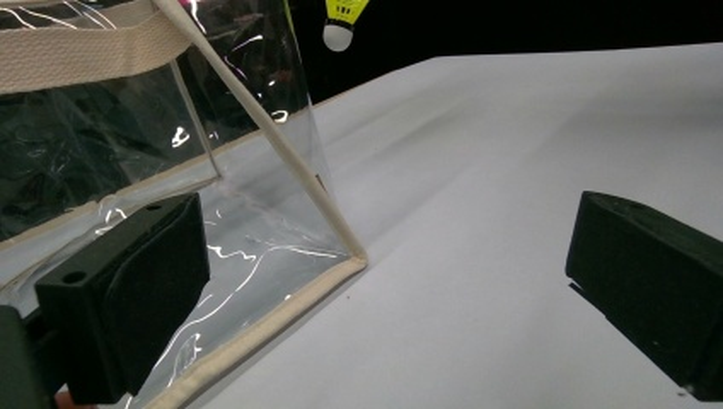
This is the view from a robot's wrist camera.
the surface at column 224, row 222–the surface at column 445, row 350 distance: 8.4 inches.
the surface at column 445, row 350 depth: 6.3 inches.
depth at the surface at column 224, row 222: 11.9 inches.
the surface at column 179, row 82 depth value: 13.3 inches.
Distance (the surface at column 323, row 147, the surface at column 179, row 82): 6.0 inches.
the surface at column 323, row 147 z distance from camera: 16.2 inches.
nearer the camera, the surface at column 377, row 225 or the surface at column 447, row 302: The surface at column 447, row 302.
